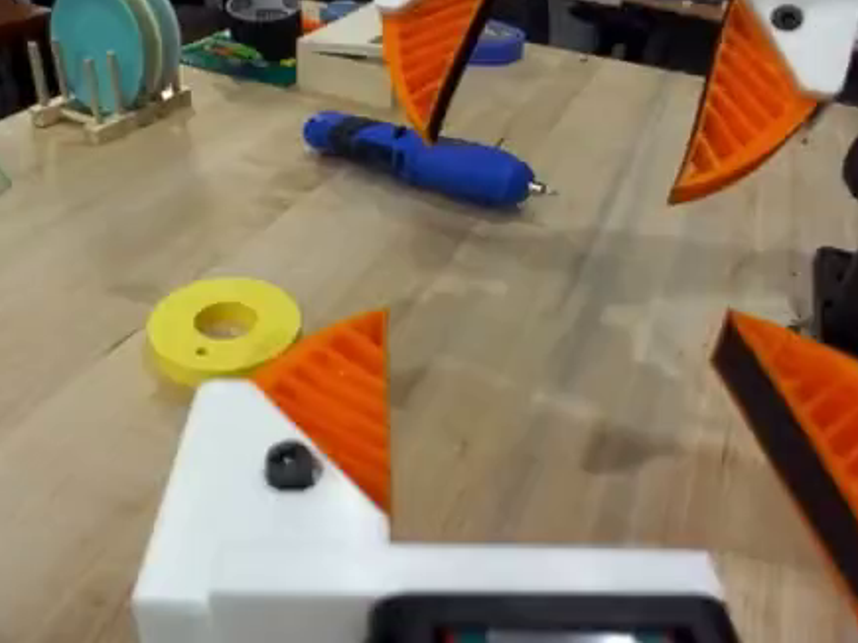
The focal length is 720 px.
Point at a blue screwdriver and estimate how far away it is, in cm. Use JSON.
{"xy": [476, 172], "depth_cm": 56.5}
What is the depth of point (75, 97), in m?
0.676
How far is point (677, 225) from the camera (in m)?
0.580
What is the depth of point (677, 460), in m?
0.377
